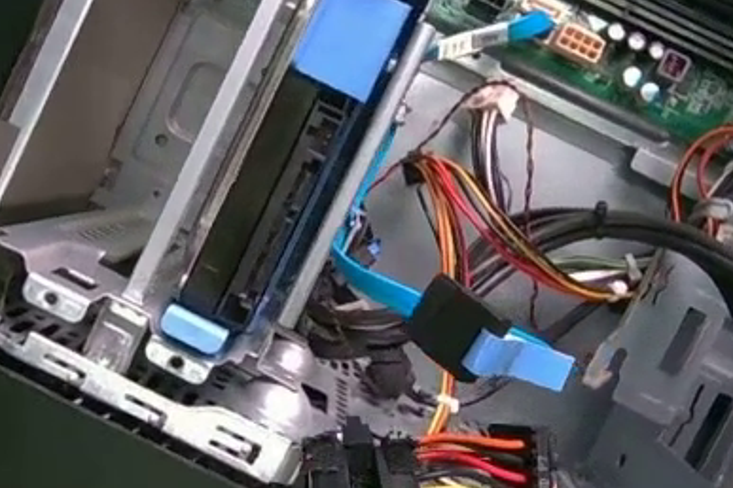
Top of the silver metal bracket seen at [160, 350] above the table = 6 inches
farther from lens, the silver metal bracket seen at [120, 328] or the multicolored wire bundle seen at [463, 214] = the multicolored wire bundle
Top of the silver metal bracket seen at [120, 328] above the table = 6 inches
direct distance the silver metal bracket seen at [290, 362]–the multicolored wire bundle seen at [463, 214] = 3 inches
